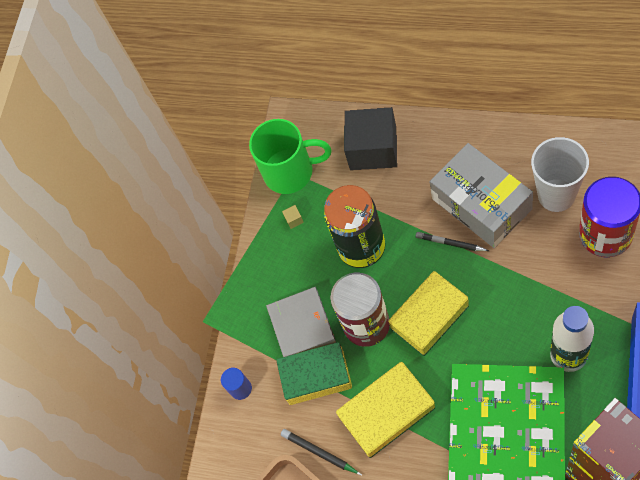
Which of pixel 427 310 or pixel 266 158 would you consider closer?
pixel 427 310

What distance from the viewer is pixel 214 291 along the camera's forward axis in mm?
2132

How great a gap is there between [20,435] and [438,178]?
2.202 feet

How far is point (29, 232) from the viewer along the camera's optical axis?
1354 millimetres

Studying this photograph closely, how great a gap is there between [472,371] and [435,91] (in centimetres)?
103.4

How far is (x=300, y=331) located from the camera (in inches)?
56.44

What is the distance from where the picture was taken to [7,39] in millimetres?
2539

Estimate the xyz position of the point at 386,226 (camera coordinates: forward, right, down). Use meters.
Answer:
(1.503, 0.097, -0.020)

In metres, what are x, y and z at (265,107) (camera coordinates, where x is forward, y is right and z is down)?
(2.337, -0.124, -0.300)

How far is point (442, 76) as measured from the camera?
2.292 meters

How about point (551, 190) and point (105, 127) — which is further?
point (105, 127)

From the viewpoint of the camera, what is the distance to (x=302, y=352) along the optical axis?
1.411 m

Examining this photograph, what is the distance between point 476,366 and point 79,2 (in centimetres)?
74.0

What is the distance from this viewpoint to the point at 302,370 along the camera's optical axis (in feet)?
4.595

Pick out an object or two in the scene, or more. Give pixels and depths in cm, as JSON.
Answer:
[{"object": "bottle", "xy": [571, 339], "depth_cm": 127.0}, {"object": "pen", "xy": [449, 242], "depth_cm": 146.7}]

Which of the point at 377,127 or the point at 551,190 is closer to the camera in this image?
the point at 551,190

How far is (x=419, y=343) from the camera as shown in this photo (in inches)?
54.64

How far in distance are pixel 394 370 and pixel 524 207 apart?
11.58 inches
